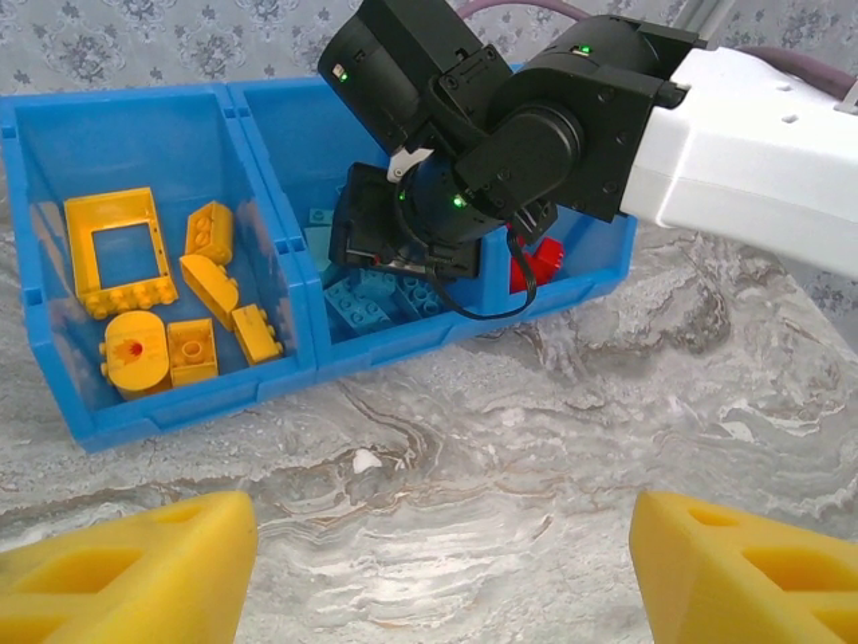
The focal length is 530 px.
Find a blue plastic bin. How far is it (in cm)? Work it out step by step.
Location: (174, 141)
Opposite edges: (108, 92), (195, 422)
Apparent size = sqrt((195 - 108)^2 + (422 - 92)^2) = 341 px
Physical size: about 24.8 cm
Distance from the camera = focal length * physical size / apparent size = 530 * 24.8 / 341 = 38.5 cm
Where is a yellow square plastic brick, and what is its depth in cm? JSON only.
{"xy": [189, 338], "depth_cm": 39.9}
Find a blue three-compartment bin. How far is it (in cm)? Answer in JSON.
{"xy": [99, 141], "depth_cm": 39.9}
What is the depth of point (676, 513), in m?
0.078
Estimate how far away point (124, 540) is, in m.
0.071
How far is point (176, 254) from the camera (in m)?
0.444
